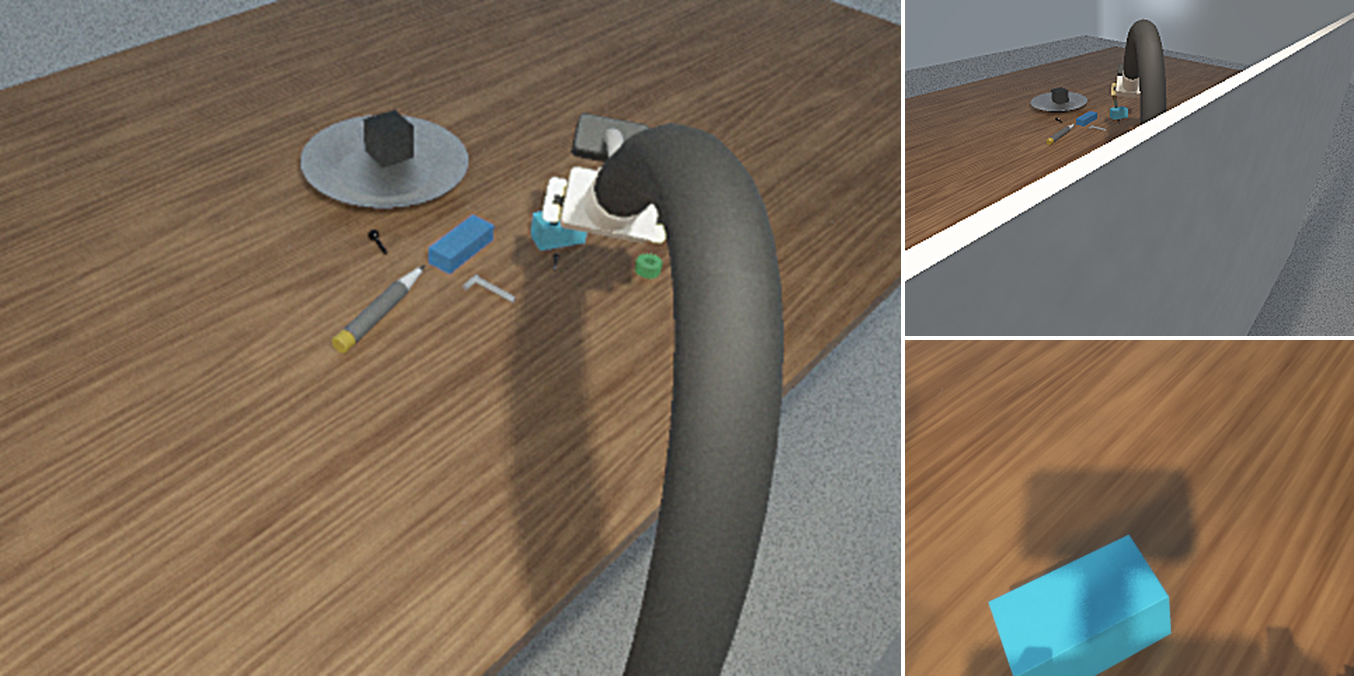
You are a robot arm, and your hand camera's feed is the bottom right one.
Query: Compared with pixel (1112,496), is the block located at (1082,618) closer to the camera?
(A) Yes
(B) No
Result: A
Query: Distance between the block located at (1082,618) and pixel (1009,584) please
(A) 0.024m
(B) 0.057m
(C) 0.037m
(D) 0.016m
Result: B
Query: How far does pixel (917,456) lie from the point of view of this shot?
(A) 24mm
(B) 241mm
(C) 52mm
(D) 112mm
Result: B
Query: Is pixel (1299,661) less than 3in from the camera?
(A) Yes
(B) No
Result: B
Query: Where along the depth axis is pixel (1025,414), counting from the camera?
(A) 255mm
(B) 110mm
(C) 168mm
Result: A
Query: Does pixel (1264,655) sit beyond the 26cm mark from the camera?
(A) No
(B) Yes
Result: A
